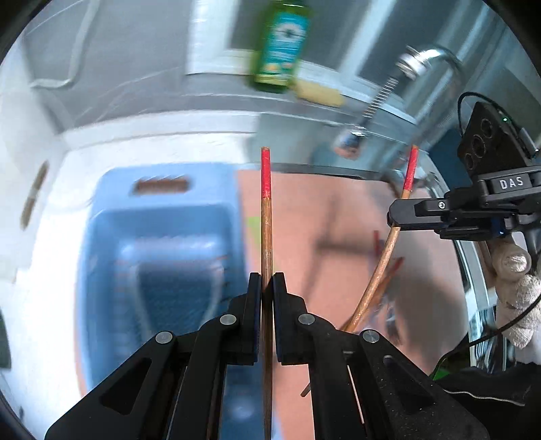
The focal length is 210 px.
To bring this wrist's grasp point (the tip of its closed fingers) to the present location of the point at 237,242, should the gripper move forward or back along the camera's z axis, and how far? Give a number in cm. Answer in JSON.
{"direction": "forward", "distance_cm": 7.0}

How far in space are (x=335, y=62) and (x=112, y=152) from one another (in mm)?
566

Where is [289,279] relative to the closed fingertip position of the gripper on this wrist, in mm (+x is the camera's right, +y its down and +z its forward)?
(27, 31, 116)

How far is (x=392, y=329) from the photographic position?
23.6 centimetres

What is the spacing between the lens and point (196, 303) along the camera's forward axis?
0.223m

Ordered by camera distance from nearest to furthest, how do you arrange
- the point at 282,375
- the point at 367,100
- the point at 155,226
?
the point at 282,375
the point at 155,226
the point at 367,100

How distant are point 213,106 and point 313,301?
1.215 ft

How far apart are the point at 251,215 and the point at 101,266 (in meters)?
0.205

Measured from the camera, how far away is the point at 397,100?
54.9 centimetres

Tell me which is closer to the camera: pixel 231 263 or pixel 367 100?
pixel 231 263

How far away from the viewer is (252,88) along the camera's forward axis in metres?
0.358

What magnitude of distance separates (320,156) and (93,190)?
428 mm

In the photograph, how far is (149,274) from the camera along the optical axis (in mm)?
224

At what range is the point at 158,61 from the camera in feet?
0.743

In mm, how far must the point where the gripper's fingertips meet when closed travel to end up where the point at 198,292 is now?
137

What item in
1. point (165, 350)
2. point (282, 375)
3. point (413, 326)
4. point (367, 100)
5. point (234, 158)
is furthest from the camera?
point (367, 100)

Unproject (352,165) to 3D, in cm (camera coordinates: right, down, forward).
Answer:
(19.1, -13.4, 42.9)

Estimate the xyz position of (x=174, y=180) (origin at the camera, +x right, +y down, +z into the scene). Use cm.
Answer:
(-10.6, -5.1, 21.7)

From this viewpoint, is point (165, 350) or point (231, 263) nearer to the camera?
point (165, 350)

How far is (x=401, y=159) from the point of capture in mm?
356

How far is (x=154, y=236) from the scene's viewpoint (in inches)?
9.35

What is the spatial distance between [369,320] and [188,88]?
0.490 meters

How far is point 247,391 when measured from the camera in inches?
7.09

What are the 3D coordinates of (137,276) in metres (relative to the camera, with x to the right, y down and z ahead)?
(-0.162, 0.064, 0.217)

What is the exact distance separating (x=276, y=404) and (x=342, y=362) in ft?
0.635

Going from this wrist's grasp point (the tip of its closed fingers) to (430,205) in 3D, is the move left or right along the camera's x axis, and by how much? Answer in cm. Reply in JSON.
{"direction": "right", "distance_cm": 11.2}
